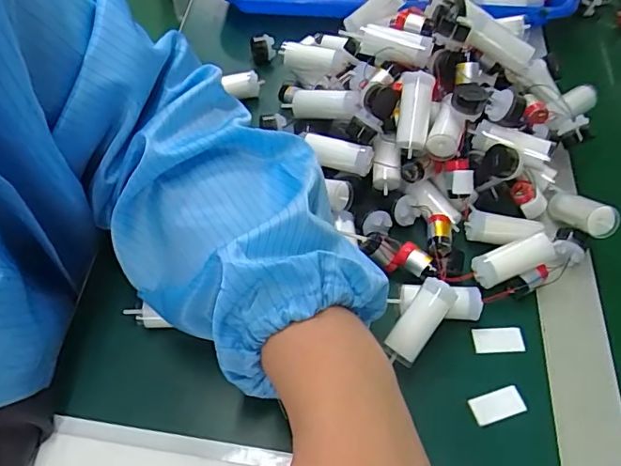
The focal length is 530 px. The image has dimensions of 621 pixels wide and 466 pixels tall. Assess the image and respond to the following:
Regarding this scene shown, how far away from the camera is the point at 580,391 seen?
322mm

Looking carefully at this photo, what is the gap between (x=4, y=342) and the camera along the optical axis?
0.234 m

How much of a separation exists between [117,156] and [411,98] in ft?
0.625

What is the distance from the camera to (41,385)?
0.939 ft

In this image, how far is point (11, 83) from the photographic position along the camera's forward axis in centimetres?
20.4

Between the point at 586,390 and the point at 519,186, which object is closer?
the point at 586,390

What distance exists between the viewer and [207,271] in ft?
0.810

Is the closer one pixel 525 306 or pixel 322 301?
pixel 322 301

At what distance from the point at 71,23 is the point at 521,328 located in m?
0.301

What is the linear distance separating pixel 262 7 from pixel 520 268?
33.0 cm

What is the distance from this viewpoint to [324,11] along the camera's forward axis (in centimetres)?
48.6

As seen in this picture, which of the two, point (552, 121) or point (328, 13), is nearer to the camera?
point (552, 121)

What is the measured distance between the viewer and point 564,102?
0.389 m

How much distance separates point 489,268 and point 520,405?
8.2cm

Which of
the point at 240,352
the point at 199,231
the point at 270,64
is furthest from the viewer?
the point at 270,64

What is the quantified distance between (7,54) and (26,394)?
16.7 centimetres

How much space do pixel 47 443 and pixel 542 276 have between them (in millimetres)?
310

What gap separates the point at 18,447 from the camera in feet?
0.878

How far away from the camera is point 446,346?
324 mm

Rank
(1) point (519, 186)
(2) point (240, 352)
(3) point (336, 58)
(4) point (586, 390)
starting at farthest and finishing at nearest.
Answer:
(3) point (336, 58), (1) point (519, 186), (4) point (586, 390), (2) point (240, 352)

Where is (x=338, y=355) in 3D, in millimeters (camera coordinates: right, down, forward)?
(13, 56, 240)

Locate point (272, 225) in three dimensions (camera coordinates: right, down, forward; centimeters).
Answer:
(-1.8, -0.4, 25.0)

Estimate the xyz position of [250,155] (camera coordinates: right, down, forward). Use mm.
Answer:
(-34, -44, 298)
